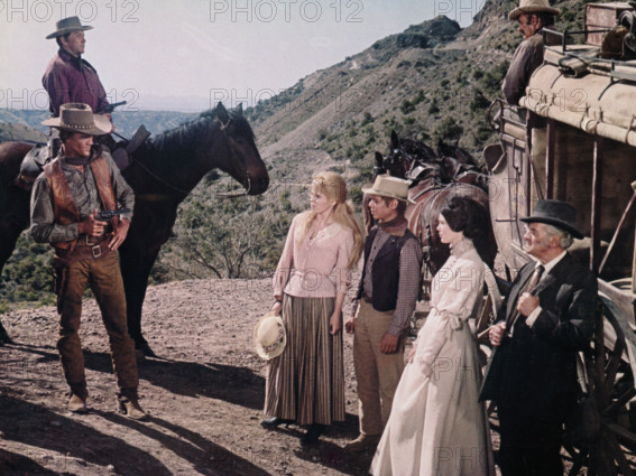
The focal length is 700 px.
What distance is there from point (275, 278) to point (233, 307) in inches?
193

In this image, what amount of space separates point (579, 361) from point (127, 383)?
3312 mm

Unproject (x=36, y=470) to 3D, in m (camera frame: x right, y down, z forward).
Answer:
(-1.64, 1.36, 4.09)

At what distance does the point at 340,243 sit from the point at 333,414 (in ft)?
4.43

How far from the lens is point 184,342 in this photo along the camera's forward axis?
8.37m

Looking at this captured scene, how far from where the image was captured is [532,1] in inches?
274

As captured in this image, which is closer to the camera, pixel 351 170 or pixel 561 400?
pixel 561 400

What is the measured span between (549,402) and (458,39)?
241 feet

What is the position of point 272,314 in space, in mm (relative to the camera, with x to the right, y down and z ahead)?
(-359, 596, 5463)

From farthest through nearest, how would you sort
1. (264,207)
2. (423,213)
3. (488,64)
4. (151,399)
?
1. (488,64)
2. (264,207)
3. (423,213)
4. (151,399)

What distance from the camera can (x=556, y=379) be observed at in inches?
157

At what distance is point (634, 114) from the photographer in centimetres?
370

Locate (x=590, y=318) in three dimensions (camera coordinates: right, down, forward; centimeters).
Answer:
(147, 43, 375)

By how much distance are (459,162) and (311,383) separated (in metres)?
6.15

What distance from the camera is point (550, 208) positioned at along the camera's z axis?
395 cm

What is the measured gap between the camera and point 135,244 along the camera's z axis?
737 centimetres

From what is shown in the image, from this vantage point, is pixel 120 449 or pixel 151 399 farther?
pixel 151 399

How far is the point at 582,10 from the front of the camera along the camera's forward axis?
35168 millimetres

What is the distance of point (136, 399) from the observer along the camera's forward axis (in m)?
5.52

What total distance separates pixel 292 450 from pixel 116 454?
138 centimetres

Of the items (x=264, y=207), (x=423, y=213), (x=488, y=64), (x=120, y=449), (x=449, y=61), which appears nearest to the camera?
(x=120, y=449)

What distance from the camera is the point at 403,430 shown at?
171 inches

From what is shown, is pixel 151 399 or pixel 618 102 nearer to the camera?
pixel 618 102
